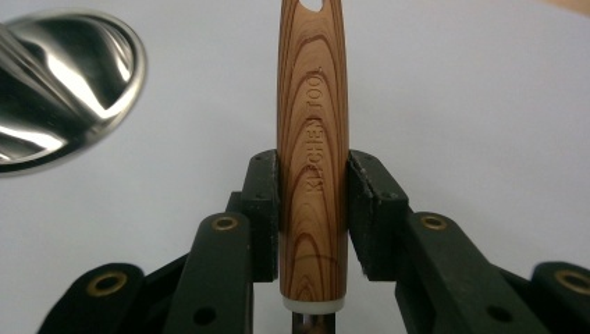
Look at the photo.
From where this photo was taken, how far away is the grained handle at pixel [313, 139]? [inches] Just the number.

3.8

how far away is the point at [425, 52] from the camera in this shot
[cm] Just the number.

21.7

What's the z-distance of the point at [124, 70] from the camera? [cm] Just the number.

21.1

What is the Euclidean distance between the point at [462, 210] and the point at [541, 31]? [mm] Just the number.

166

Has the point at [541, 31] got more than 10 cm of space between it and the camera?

yes

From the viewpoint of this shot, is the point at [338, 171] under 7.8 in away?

yes

